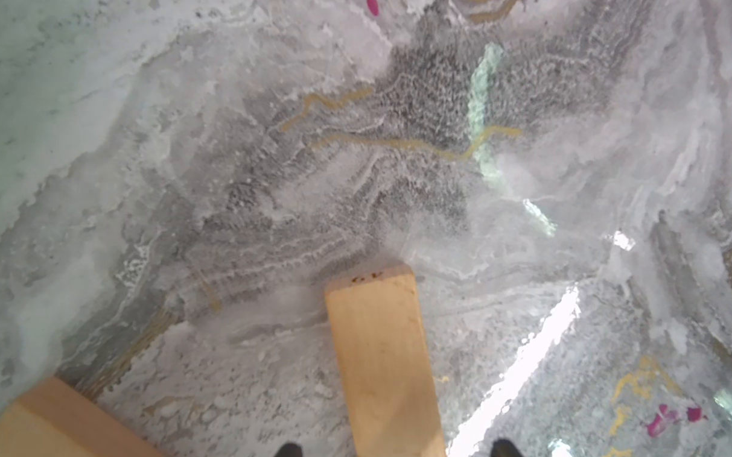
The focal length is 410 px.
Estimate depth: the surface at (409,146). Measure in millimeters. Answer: 119 millimeters.
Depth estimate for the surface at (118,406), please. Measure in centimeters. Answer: I'd estimate 12.2 centimeters.
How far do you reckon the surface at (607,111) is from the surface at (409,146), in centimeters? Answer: ~6.2 centimeters
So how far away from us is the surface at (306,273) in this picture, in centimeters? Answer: The depth is 12.1 centimeters.
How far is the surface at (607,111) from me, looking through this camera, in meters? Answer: Maybe 0.119 meters.
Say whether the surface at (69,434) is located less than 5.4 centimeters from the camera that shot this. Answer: no
